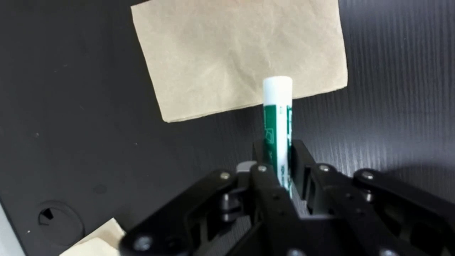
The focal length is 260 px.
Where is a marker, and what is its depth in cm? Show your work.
Pixel: (277, 84)
Endpoints: (264, 136), (291, 136)
Span in pixels = 291 - 264 = 27 px
Actual span ≈ 1.6 cm
Distance = focal length × actual span / span in pixels = 260 × 1.6 / 27 = 15.4 cm
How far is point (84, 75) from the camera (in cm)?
24.8
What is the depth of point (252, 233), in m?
0.088
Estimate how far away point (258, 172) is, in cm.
12.3
